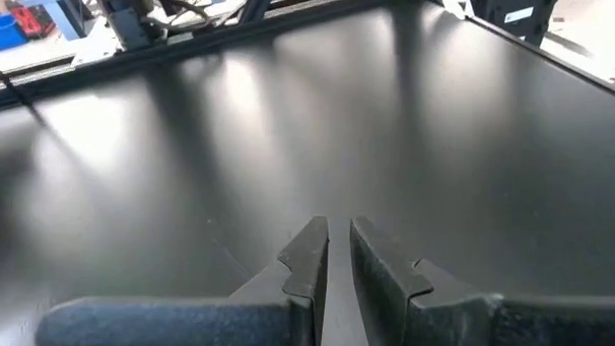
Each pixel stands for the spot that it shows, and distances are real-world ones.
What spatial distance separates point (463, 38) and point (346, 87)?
0.464 ft

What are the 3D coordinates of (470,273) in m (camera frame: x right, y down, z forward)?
(0.080, 0.050, 0.159)

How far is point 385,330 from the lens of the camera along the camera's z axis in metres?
0.073

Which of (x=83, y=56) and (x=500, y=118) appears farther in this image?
(x=83, y=56)

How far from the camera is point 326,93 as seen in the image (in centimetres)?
29.6

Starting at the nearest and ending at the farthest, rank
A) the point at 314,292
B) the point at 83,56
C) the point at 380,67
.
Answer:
the point at 314,292, the point at 380,67, the point at 83,56

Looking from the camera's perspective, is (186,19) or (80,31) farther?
(80,31)

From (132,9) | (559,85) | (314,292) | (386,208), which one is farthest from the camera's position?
(132,9)

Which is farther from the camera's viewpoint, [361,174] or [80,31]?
[80,31]

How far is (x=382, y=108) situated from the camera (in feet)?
0.880

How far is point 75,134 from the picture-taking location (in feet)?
1.036

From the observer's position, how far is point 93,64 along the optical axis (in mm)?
398

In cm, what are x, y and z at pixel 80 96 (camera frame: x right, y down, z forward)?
(-25.6, -8.6, 37.2)

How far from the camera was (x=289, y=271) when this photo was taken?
0.067 m

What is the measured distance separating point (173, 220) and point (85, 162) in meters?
0.125

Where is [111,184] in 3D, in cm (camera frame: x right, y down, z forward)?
(-15.1, 0.9, 25.4)

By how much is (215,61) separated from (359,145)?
0.758 ft

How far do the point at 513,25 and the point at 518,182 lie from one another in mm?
420

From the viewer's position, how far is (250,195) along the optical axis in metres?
0.221

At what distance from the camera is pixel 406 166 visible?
0.713ft

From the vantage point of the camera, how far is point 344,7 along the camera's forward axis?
431mm

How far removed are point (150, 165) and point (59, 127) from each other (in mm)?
148

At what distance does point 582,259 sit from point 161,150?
0.287m
